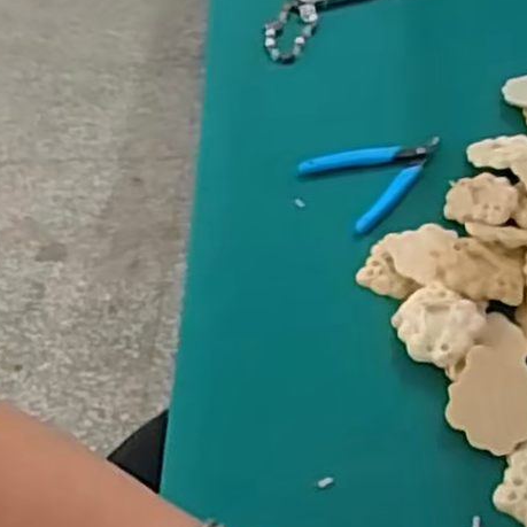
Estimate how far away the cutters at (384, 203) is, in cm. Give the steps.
Opposite edges: (297, 169), (438, 144)
Real size ~ 12.3 cm
Apparent size = sqrt((438 - 297)**2 + (169 - 144)**2) = 143 px
Focal length ~ 850 px
Distance from the camera = focal length * real size / apparent size = 850 * 12.3 / 143 = 73.1 cm
